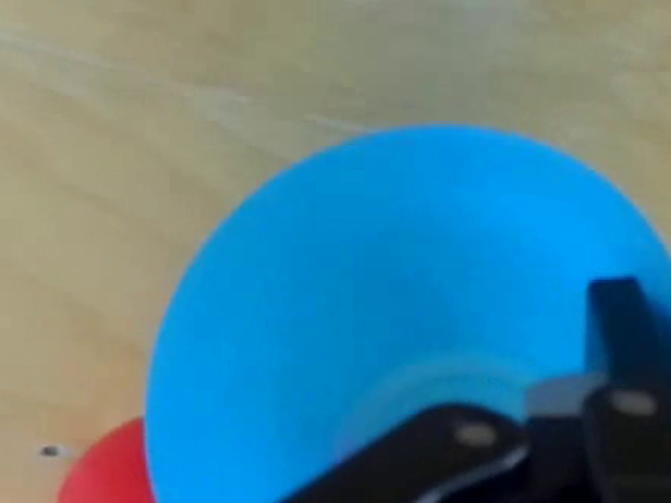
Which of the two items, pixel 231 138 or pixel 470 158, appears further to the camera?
pixel 231 138

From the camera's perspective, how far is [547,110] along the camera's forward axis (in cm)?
22.3

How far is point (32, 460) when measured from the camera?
270mm

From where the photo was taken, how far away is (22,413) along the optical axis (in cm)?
25.9

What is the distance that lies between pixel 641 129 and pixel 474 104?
1.49 inches

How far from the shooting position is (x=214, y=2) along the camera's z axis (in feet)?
0.651

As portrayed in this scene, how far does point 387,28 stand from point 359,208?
0.056m

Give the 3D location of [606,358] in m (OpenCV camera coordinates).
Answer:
(0.035, 0.014, 0.144)

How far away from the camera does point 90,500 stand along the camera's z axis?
0.258m

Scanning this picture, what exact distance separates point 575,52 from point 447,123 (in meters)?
0.029

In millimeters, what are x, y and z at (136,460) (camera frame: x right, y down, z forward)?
(-44, 47, 256)

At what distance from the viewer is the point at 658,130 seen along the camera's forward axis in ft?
0.756

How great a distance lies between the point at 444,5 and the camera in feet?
0.672

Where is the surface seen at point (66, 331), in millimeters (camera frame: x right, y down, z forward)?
(-57, 17, 245)

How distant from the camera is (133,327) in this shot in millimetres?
247

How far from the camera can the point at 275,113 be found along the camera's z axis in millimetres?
216

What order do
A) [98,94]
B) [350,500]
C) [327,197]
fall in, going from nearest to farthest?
[350,500] → [327,197] → [98,94]

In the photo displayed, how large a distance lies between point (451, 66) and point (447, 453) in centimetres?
11.4

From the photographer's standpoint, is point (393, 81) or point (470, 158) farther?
point (393, 81)

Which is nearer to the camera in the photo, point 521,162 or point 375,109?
point 521,162

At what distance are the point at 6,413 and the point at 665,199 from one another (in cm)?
15.4

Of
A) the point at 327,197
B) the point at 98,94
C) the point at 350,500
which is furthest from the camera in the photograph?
the point at 98,94

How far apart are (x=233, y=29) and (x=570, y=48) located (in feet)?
0.213
